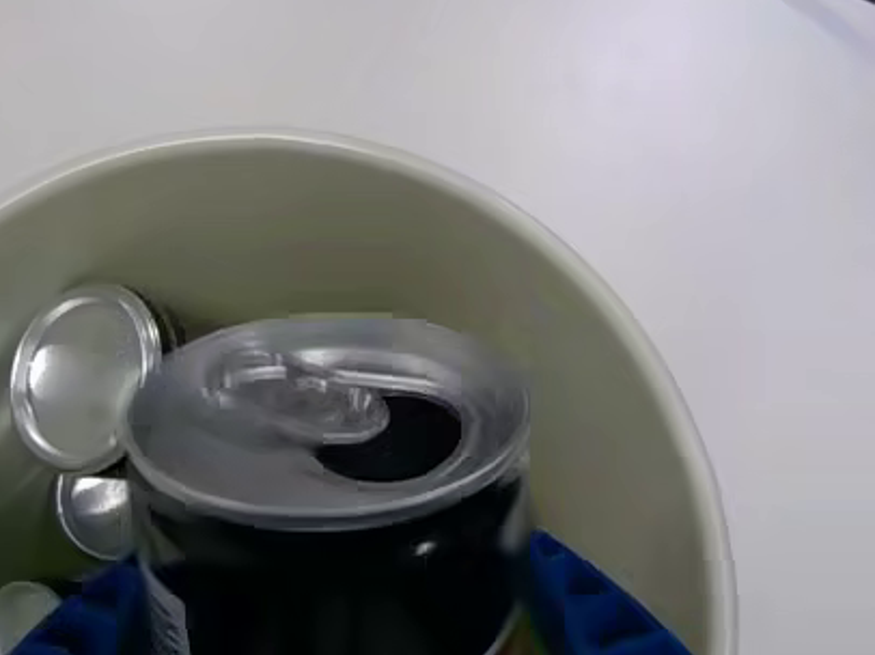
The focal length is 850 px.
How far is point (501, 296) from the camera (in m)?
0.225
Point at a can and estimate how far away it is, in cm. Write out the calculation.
Location: (72, 384)
Edges: (42, 459), (121, 287)
Apparent span = √((121 − 42)² + (459 − 287)²) = 189 px
Real span ≈ 4.9 cm
Depth = focal length × real span / apparent span = 850 × 4.9 / 189 = 22.0 cm
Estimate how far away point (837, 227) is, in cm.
47.8
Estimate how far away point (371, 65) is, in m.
0.507
